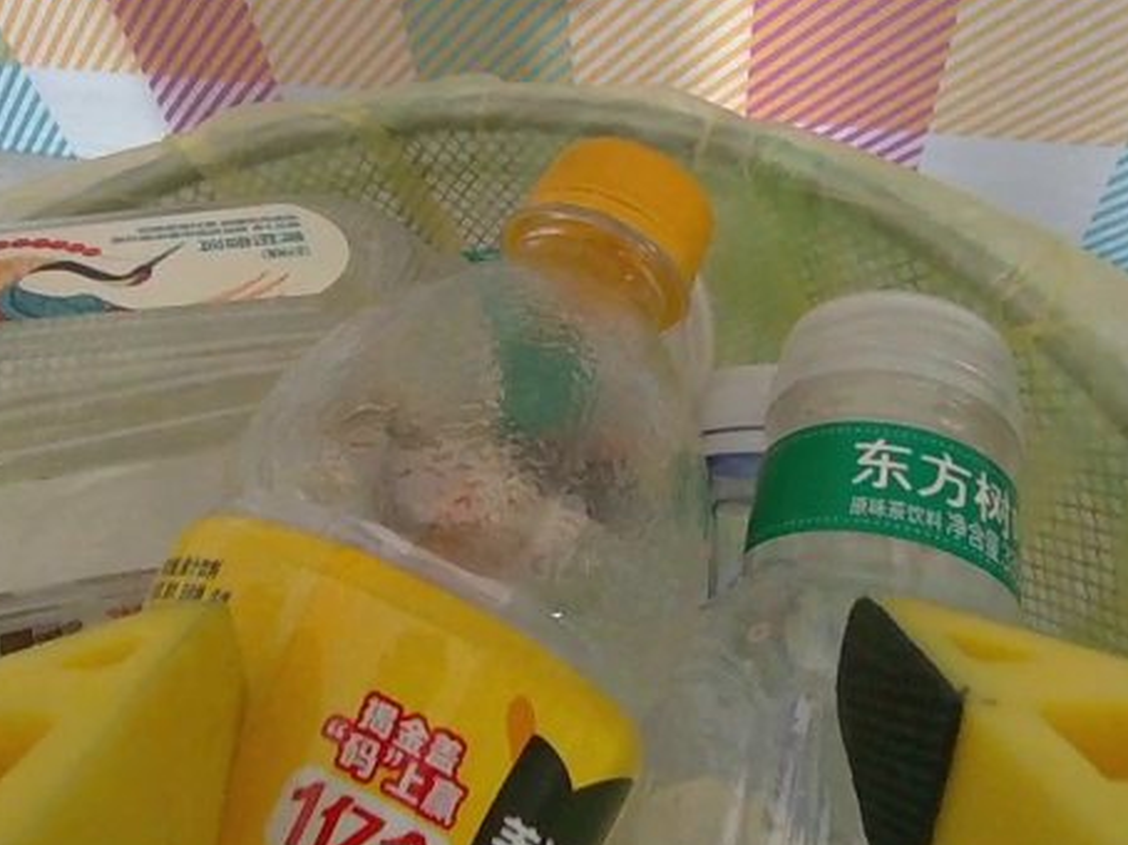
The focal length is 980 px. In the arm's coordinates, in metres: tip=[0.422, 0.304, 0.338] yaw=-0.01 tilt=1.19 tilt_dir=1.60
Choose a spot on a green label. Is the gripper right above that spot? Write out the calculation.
Green label: at (893, 480)
Spot straight below the gripper: (550, 683)
Gap right in the picture ~ 0.048 m
Gap up in the picture ~ 0.035 m
Picture right, in the arm's axes = (cos(yaw), sin(yaw)) = (cos(-0.01), sin(-0.01)) = (1.000, -0.010)
Picture up, in the arm's axes = (-sin(yaw), cos(yaw)) = (0.010, 1.000)
Move = gap right * picture right + gap up * picture up = 0.048 * (1.000, -0.010) + 0.035 * (0.010, 1.000) = (0.048, 0.035) m
Target = tip + move = (0.422, 0.304) + (0.048, 0.035) = (0.470, 0.339) m
Length of the move = sqrt(0.048**2 + 0.035**2) = 0.059 m
Lined up (within 0.02 m)? 0.059 >= 0.02, so no
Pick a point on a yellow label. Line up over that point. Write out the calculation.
Yellow label: at (421, 667)
Spot straight below the gripper: (550, 683)
Gap right in the picture ~ -0.012 m
Gap up in the picture ~ 0.000 m
Picture right, in the arm's axes = (cos(yaw), sin(yaw)) = (cos(-0.01), sin(-0.01)) = (1.000, -0.010)
Picture up, in the arm's axes = (-sin(yaw), cos(yaw)) = (0.010, 1.000)
Move = gap right * picture right + gap up * picture up = -0.012 * (1.000, -0.010) + 0.000 * (0.010, 1.000) = (-0.012, 0.000) m
Target = tip + move = (0.422, 0.304) + (-0.012, 0.000) = (0.410, 0.304) m
Length of the move = sqrt((-0.012)**2 + 0.000**2) = 0.012 m
Already lined up (within 0.02 m)? 0.012 < 0.02, so yes
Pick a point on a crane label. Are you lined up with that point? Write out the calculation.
Crane label: at (93, 282)
Spot straight below the gripper: (550, 683)
Gap right in the picture ~ -0.075 m
Gap up in the picture ~ 0.070 m
Picture right, in the arm's axes = (cos(yaw), sin(yaw)) = (cos(-0.01), sin(-0.01)) = (1.000, -0.010)
Picture up, in the arm's axes = (-sin(yaw), cos(yaw)) = (0.010, 1.000)
Move = gap right * picture right + gap up * picture up = -0.075 * (1.000, -0.010) + 0.070 * (0.010, 1.000) = (-0.074, 0.071) m
Target = tip + move = (0.422, 0.304) + (-0.074, 0.071) = (0.348, 0.375) m
Length of the move = sqrt((-0.074)**2 + 0.071**2) = 0.103 m
Lined up (within 0.02 m)? 0.103 >= 0.02, so no
